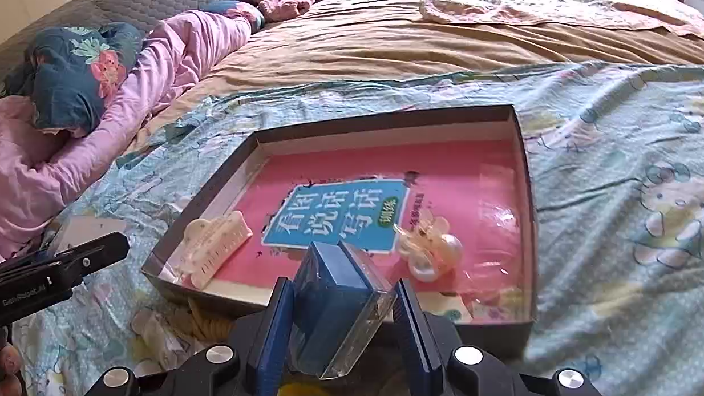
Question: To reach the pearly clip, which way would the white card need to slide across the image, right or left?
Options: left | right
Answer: right

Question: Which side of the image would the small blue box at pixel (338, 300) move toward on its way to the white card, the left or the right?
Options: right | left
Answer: left

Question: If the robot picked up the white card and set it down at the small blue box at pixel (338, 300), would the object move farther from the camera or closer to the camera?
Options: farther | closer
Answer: closer

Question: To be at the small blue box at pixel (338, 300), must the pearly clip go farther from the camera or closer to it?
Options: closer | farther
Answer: closer

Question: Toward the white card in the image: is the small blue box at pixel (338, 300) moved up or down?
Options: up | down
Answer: up

